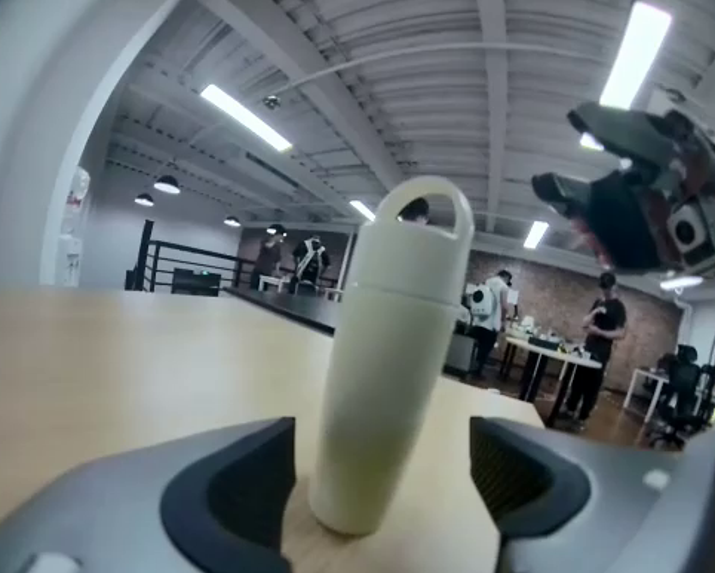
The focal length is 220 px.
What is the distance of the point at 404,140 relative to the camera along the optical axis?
264.4cm

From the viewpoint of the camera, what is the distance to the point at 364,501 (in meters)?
0.09

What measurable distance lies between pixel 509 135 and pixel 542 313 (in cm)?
357.4

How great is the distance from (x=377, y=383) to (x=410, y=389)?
0.01m

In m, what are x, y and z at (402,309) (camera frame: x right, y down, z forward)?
(0.018, 0.009, 0.087)

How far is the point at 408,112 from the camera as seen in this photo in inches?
83.90

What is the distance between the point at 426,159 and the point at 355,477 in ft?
11.64

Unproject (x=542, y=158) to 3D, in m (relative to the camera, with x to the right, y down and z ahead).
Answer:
(2.108, -1.599, 1.956)

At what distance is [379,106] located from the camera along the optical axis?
7.074ft

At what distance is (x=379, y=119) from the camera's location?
238.1 cm

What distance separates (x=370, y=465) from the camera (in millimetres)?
91

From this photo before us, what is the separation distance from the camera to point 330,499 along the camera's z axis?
0.10 meters

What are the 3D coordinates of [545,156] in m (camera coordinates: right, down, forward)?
(2.107, -1.594, 1.904)

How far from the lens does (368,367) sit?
9.1cm

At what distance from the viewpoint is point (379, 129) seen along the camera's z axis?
2.57 m

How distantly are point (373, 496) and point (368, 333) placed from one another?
9.7cm
